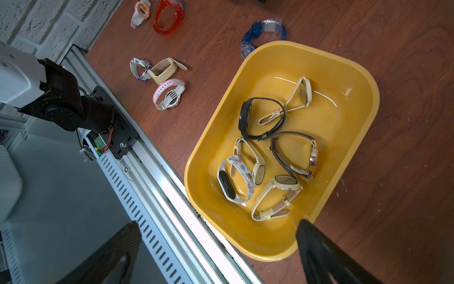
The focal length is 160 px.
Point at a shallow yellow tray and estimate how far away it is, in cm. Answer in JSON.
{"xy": [336, 119], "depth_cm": 23.1}
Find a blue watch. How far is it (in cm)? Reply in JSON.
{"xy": [272, 26], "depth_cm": 28.1}
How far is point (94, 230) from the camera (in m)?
0.338
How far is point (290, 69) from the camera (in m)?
0.241
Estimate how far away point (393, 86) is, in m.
0.221
